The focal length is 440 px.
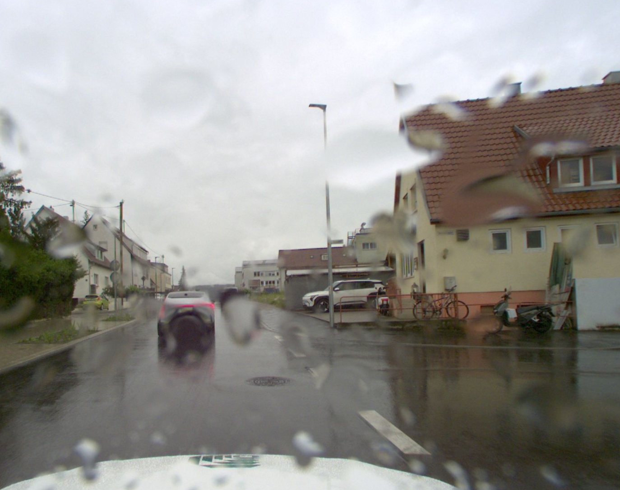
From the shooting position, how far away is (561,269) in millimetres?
15899

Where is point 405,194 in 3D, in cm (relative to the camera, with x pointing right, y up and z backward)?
(424, 231, -2296)

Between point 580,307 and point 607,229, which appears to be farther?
point 607,229

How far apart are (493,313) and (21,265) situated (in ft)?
56.9

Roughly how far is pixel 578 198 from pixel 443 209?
4196 mm

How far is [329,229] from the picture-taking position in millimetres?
16280

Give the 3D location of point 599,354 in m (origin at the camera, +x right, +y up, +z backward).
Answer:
(8.59, -3.43, -15.44)

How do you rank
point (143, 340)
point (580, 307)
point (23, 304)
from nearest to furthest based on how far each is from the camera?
1. point (143, 340)
2. point (580, 307)
3. point (23, 304)

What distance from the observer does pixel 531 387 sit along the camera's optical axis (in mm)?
16425

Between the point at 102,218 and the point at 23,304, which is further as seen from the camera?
the point at 102,218

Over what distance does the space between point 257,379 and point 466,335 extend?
1025cm

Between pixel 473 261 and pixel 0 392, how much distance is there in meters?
18.0

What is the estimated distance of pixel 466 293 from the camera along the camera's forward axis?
17.0 metres

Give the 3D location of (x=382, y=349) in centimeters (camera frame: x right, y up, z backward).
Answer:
(266, -415, -1799)

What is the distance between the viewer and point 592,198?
17163 millimetres

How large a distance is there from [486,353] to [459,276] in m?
2.82

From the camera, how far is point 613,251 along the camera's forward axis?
1706 cm

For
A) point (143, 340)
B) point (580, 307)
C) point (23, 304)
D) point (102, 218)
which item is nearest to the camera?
point (143, 340)

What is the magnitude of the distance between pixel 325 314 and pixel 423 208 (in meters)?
5.74

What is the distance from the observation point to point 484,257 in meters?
17.1

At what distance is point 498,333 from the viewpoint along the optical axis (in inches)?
573

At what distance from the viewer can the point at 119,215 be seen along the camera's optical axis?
36.2 metres

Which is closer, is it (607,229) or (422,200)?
(607,229)
